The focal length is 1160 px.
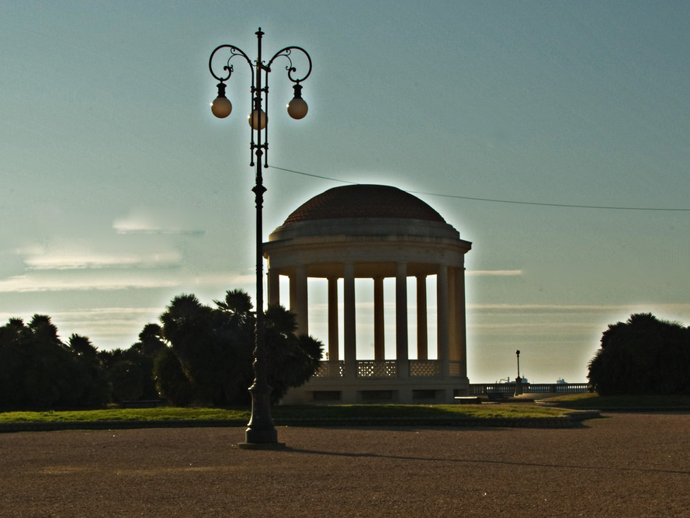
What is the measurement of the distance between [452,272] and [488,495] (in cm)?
4344

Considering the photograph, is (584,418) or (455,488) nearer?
(455,488)

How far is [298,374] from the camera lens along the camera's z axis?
4345 cm

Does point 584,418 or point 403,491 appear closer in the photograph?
point 403,491

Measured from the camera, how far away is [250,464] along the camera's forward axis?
62.9 ft

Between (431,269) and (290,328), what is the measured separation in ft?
47.9

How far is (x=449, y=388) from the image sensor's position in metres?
54.3

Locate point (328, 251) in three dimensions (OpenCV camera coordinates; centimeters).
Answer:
(-77, -37, 5443)

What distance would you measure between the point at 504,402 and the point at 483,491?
42.7 m

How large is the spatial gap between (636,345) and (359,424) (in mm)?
23480

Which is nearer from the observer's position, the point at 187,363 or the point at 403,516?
the point at 403,516

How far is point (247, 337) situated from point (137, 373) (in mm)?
35032

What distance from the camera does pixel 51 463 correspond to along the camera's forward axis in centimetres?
1989

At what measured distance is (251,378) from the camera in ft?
141

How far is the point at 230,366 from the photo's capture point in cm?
4212

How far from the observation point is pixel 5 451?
23.4 m

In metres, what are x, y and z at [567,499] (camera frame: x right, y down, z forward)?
(2.67, 2.88, 13.89)

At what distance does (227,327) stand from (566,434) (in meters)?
18.5

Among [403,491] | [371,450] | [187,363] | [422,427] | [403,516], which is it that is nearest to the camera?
[403,516]

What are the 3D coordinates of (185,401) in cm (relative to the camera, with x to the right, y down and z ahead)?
(-608, 543, 4416)

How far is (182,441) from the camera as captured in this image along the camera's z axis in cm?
2576

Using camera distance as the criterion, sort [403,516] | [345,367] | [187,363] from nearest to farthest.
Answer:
[403,516]
[187,363]
[345,367]

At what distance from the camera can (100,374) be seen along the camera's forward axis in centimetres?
5816
